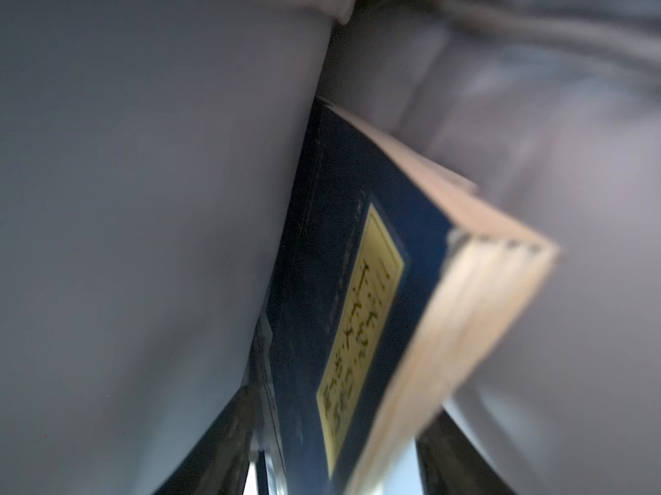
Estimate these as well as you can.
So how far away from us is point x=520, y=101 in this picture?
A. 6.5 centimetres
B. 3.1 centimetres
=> A
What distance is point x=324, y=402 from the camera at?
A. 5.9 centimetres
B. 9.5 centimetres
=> B
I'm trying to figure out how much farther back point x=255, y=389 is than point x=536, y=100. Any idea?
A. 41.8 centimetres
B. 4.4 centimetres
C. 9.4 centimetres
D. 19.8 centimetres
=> C
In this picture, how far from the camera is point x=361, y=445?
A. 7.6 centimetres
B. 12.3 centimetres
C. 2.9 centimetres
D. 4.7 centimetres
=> A
